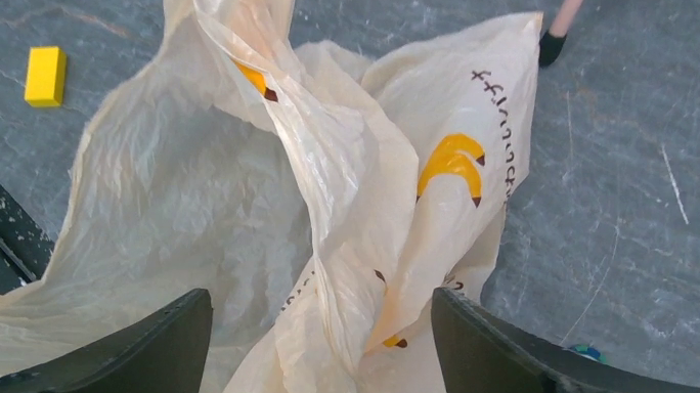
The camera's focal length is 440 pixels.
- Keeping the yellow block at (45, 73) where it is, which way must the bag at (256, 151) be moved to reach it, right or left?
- left
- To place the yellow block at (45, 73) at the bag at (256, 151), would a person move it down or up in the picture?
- down
